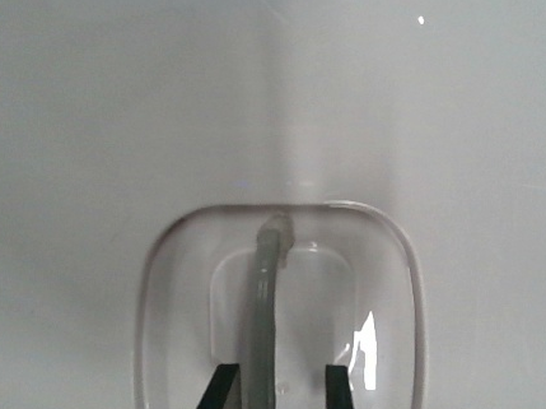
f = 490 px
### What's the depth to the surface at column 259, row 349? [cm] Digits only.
16

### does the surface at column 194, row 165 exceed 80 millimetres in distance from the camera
Yes.

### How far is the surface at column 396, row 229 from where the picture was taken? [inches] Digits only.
6

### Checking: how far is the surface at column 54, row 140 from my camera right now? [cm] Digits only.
16

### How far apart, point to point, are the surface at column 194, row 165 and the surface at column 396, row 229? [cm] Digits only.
7

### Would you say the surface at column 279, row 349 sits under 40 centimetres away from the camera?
Yes.

